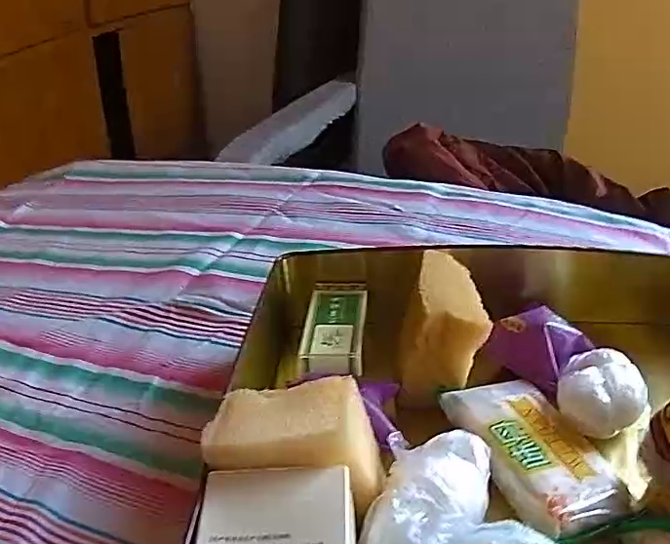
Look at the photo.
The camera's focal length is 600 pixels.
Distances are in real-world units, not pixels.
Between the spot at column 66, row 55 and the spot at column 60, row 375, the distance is 87.8 centimeters.
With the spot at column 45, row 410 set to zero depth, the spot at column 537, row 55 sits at 62.6 centimeters.
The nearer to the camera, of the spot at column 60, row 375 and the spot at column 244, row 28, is the spot at column 60, row 375.
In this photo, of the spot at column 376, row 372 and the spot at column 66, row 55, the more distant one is the spot at column 66, row 55.
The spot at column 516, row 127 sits 99.0 centimeters from the camera.
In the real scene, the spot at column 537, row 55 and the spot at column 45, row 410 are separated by 92.8 centimeters, point to point.
